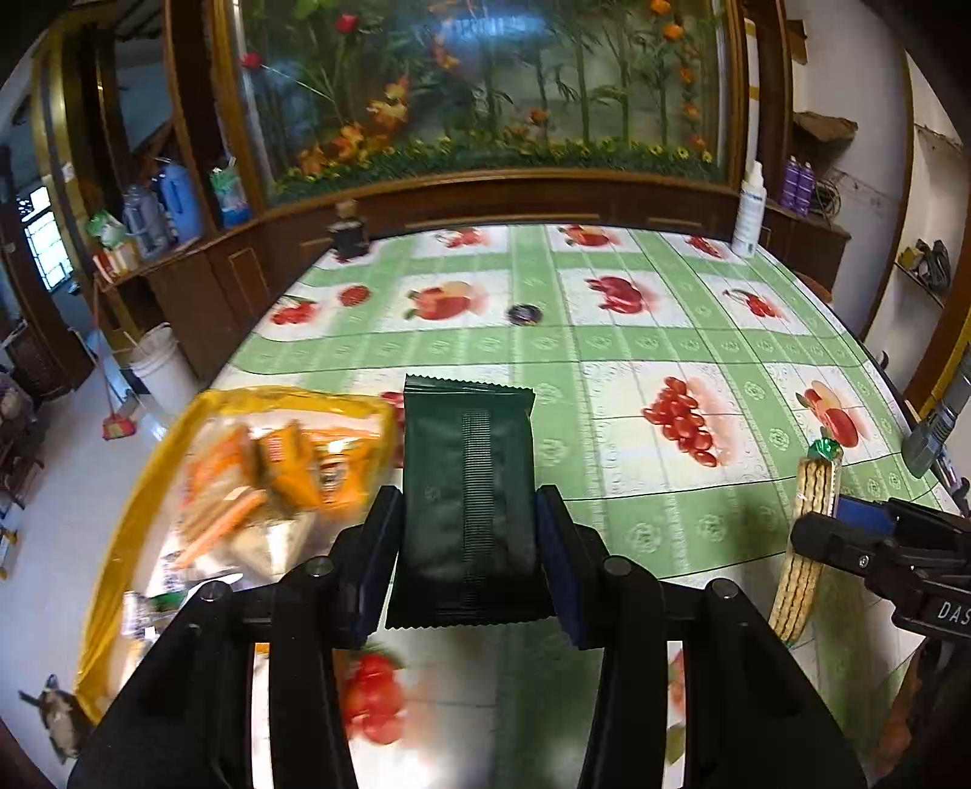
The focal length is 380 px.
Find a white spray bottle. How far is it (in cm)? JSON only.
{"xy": [751, 209], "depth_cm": 41.5}
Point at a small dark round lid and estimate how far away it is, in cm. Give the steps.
Pixel: (524, 312)
Opposite edges: (505, 315), (543, 315)
Apparent size = 543 - 505 = 38 px
True size ≈ 3.9 cm
Depth = focal length × true size / apparent size = 380 × 3.9 / 38 = 39.0 cm
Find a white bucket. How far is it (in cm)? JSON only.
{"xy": [161, 364], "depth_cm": 133.3}
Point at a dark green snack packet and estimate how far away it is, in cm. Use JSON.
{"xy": [468, 485], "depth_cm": 11.7}
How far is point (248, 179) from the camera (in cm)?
102.8
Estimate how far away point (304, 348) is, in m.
0.379
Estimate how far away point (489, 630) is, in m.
0.171
